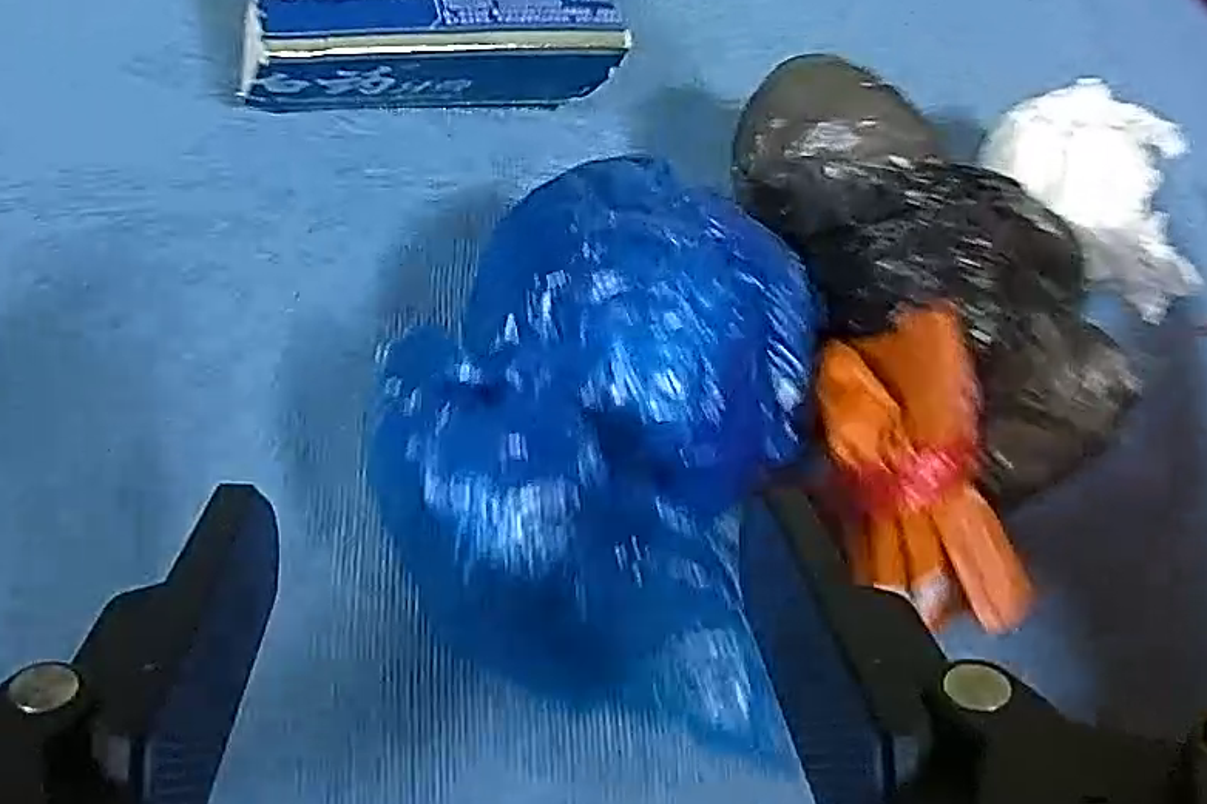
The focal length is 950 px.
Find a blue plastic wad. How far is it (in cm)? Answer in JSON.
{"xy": [598, 408], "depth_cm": 14.9}
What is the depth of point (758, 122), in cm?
21.4
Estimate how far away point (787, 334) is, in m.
0.164
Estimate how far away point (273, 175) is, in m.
0.230
